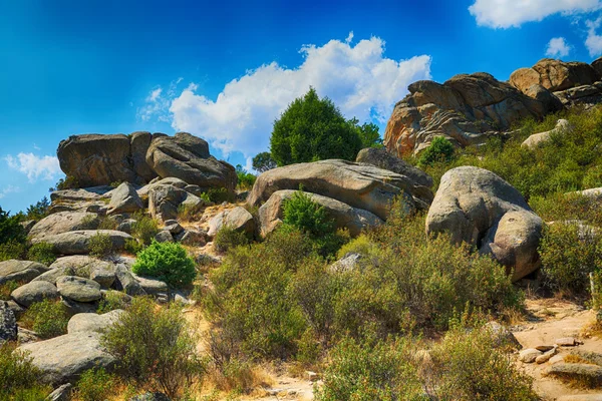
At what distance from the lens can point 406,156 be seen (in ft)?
123

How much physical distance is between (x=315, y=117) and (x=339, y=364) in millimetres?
26932

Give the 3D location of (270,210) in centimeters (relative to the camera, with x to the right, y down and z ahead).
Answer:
(-137, 43, 1712)

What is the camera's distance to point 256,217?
18.3 meters

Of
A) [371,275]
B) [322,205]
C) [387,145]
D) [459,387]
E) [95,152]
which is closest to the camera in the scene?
[459,387]

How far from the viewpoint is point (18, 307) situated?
941 cm

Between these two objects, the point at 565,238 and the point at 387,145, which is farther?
the point at 387,145

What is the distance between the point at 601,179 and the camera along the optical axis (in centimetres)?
1742

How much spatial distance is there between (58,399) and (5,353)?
4.44ft

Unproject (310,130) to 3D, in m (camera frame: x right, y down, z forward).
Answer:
(0.74, -5.38, 29.58)

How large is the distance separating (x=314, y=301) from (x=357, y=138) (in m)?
24.1

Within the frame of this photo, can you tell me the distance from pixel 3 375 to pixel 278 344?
427 centimetres

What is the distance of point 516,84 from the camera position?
4334cm

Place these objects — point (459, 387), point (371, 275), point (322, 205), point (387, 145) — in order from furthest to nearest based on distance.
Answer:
point (387, 145) → point (322, 205) → point (371, 275) → point (459, 387)

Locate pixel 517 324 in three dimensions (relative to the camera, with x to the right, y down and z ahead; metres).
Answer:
(4.52, 2.59, 8.00)

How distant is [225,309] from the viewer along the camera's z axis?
8273 millimetres

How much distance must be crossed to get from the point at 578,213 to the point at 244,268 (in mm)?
10107

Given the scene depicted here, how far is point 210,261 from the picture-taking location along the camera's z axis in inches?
592

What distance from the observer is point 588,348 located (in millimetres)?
5895

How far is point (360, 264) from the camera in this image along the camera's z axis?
1075 cm

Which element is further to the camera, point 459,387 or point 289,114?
point 289,114

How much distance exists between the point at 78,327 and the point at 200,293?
4384 mm
